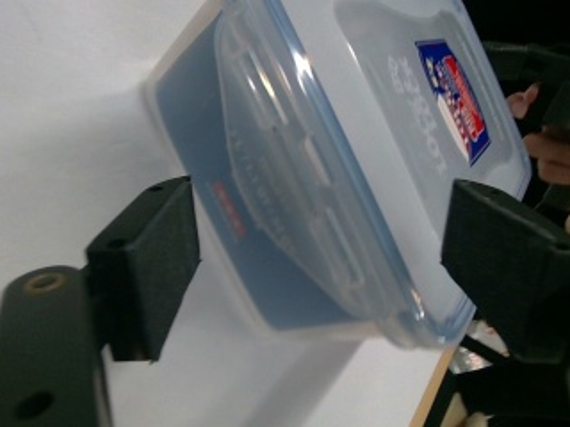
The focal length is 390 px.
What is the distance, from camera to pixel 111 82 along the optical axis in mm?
133

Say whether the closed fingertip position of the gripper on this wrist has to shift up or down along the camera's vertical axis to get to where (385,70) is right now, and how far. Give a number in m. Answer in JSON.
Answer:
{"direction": "up", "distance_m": 0.040}

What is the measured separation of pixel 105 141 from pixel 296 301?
0.080 m

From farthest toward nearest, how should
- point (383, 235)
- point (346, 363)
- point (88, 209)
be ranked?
point (346, 363)
point (88, 209)
point (383, 235)

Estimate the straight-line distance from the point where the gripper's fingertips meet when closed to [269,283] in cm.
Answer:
3.6

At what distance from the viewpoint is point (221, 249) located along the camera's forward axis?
0.138 meters

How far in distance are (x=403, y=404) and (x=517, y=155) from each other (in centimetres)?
14.4

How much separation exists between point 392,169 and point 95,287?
0.249ft

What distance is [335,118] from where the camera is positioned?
0.298 feet

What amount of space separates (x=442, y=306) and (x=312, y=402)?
79mm

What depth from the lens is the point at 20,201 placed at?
10.4 centimetres

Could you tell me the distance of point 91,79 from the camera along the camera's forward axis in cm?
12.8

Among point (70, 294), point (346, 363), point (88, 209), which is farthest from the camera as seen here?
point (346, 363)

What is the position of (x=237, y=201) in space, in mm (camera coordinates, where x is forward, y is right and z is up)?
(120, -14, 4)

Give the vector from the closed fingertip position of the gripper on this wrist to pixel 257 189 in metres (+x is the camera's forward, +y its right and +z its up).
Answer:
(0.003, -0.016, 0.002)

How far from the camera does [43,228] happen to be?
10.5cm

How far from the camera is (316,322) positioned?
12.4 cm

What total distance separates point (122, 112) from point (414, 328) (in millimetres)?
114

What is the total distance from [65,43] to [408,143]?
113mm

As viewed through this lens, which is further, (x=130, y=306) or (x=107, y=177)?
(x=107, y=177)

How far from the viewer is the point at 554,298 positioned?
70 mm

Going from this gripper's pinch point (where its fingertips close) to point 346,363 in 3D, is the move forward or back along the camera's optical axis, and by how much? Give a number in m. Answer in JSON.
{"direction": "forward", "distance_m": 0.063}

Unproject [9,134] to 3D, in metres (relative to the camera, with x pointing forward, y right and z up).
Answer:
(0.107, -0.075, 0.022)

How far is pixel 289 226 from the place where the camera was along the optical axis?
0.343ft

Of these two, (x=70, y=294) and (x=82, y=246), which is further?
(x=82, y=246)

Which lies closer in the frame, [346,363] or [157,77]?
[157,77]

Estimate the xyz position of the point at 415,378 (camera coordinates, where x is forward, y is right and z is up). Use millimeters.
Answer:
(205, 71, -89)
